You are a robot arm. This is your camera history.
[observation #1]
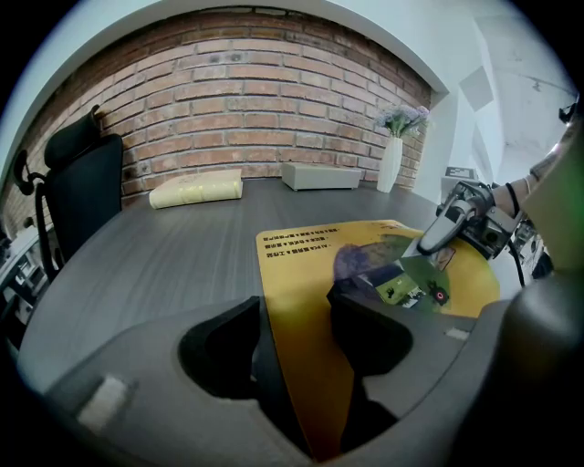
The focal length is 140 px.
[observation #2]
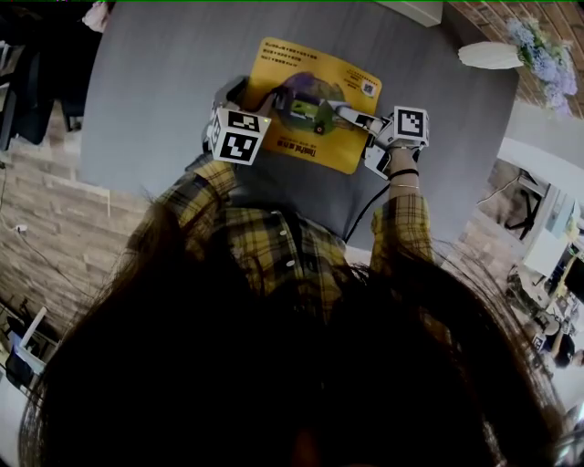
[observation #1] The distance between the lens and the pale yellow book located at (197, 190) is 264 millimetres.
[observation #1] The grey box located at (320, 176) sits 377 millimetres from the camera.
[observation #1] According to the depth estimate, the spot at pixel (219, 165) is 430 millimetres from the camera.
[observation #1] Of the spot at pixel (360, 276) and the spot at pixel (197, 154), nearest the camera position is the spot at pixel (360, 276).
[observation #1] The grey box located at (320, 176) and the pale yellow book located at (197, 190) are 317 millimetres apart.
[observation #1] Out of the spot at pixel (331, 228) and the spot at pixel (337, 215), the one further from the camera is the spot at pixel (337, 215).
